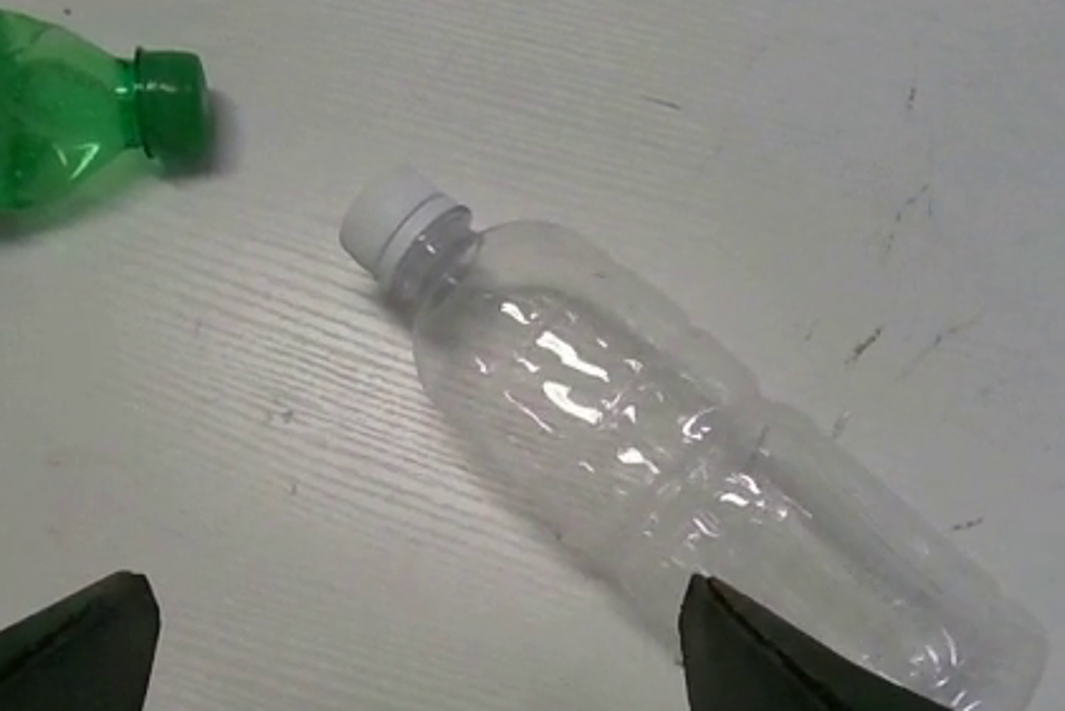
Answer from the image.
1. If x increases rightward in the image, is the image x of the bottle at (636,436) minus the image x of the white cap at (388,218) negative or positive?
Positive
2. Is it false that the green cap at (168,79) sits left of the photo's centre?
No
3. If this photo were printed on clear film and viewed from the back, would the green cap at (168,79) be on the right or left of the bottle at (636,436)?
Right
